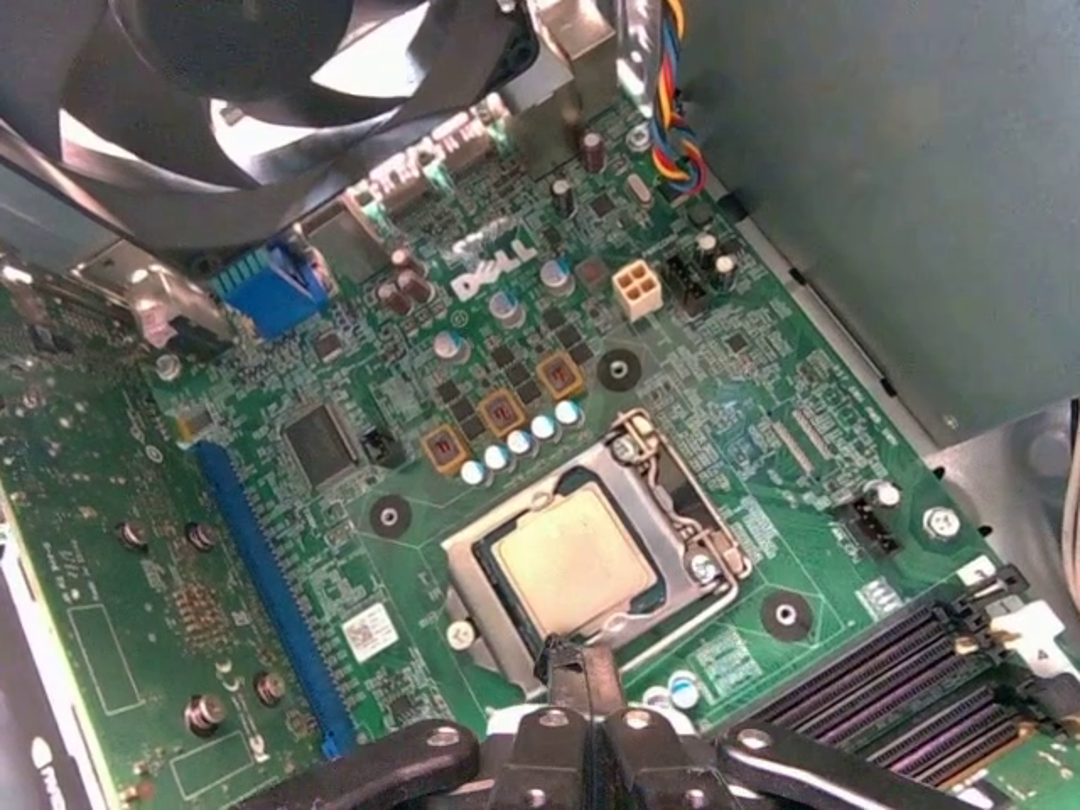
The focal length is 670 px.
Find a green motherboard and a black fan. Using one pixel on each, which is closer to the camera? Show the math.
Green motherboard: at (745, 388), depth ≈ 18.2 cm
Black fan: at (137, 68), depth ≈ 11.5 cm
Compare the depths: 11.5 < 18.2
Closer to the camera: black fan
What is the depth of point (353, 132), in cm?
15.3
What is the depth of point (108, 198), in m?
0.127
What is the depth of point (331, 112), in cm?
14.7
